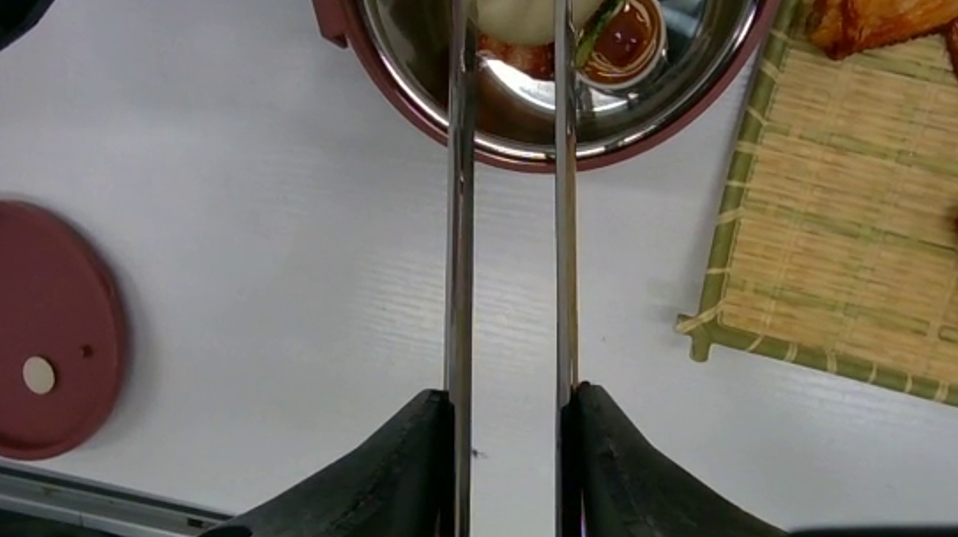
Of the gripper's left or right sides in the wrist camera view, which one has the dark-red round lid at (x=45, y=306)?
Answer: Left.
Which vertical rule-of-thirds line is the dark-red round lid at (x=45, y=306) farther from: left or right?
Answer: Right.
